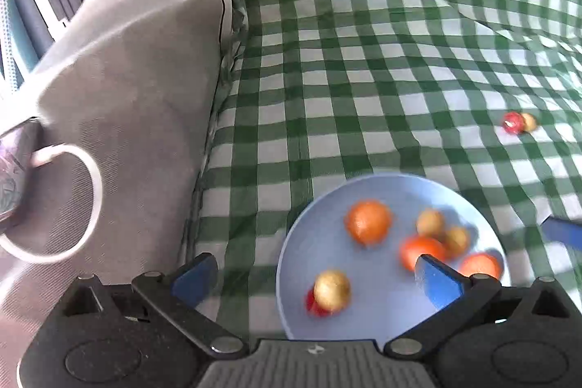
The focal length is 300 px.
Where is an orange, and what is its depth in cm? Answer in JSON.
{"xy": [368, 220], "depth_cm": 24.2}
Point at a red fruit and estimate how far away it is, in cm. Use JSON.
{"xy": [514, 121], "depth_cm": 32.3}
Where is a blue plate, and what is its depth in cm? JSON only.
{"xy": [389, 303], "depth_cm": 23.0}
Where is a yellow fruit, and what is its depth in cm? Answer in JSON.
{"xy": [430, 224], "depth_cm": 25.0}
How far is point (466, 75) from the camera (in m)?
0.388
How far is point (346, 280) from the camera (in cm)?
22.3
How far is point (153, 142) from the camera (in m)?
0.209
